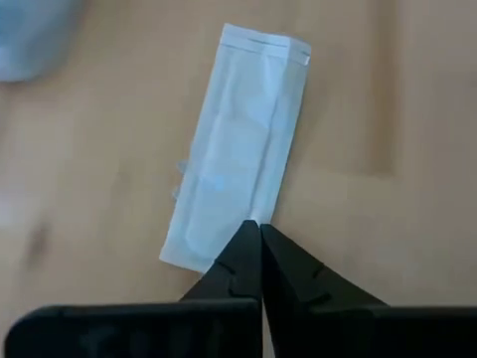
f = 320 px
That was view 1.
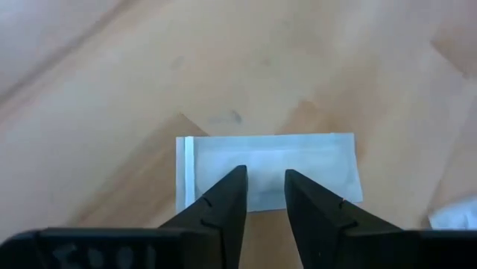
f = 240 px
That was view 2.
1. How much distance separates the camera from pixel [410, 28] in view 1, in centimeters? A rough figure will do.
10 cm.
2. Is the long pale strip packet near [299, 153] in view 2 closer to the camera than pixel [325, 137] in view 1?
No.
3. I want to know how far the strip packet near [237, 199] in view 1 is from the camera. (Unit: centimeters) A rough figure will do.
9 cm.
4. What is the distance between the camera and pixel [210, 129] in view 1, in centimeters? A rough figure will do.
10 cm.
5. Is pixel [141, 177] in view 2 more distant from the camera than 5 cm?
Yes.
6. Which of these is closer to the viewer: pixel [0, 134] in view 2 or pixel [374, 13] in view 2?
Pixel [0, 134] in view 2.
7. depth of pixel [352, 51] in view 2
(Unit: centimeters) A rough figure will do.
14 cm.
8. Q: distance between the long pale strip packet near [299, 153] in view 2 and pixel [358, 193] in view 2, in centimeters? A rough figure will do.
4 cm.
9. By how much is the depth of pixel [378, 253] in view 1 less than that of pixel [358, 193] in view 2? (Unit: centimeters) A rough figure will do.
3 cm.
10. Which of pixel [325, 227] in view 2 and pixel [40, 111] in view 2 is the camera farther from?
Pixel [40, 111] in view 2.
